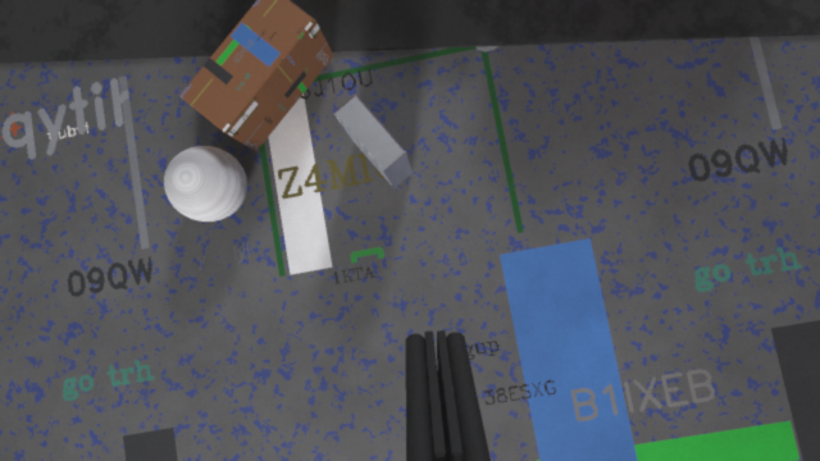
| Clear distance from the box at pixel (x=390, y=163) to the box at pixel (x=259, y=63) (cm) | 4.0 |
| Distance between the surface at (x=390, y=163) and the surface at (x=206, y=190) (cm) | 9.3 |
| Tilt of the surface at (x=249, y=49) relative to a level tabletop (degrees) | 0 |
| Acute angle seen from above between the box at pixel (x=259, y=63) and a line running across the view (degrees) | 51 |
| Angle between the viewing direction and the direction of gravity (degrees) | 5 |
